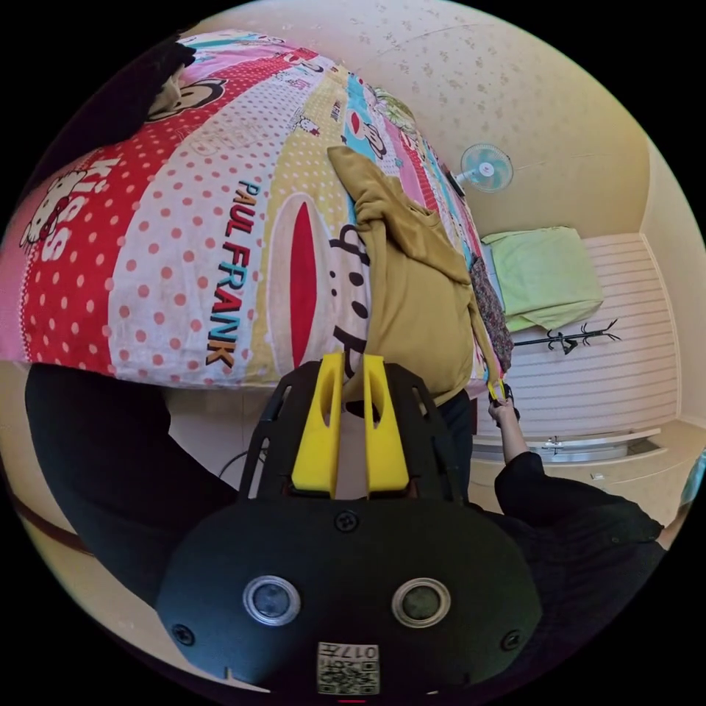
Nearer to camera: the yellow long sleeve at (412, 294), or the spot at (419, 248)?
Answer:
The yellow long sleeve at (412, 294).
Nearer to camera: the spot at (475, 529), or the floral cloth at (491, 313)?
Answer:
The spot at (475, 529).
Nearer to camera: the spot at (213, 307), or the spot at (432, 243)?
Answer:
The spot at (213, 307).
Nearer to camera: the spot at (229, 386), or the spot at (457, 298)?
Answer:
The spot at (229, 386).
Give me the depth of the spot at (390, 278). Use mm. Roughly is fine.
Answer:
About 271 mm.
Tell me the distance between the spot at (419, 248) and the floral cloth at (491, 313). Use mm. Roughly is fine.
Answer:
About 657 mm.
